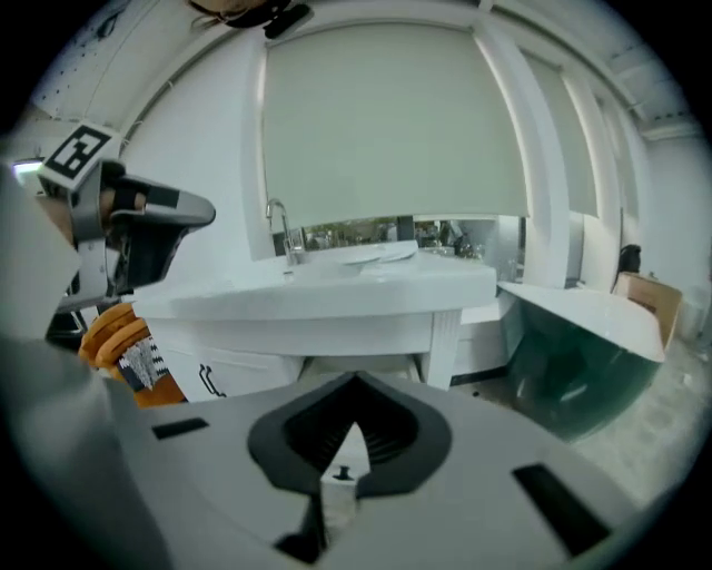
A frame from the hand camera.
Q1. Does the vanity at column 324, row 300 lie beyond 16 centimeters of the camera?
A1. Yes.

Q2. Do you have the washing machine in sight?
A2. No.

